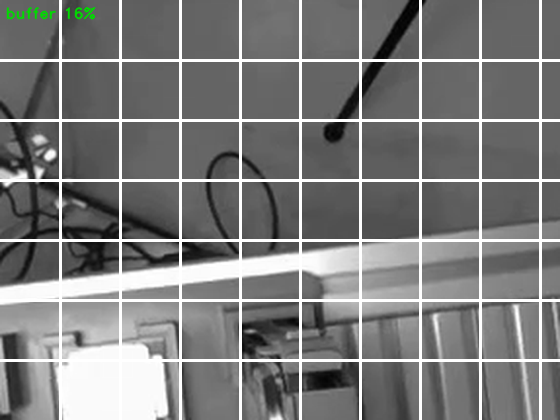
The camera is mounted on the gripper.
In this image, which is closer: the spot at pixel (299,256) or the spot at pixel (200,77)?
spot at pixel (299,256)
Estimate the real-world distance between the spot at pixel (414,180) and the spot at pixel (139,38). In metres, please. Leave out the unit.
0.49
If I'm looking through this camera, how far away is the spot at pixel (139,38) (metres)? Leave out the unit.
1.23
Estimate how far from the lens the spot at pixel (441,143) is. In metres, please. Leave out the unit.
1.26
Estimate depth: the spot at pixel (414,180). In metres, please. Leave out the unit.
1.25
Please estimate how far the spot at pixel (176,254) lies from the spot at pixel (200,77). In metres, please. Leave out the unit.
0.30
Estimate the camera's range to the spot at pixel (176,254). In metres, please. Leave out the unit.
1.14
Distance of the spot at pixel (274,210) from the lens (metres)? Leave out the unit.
1.22
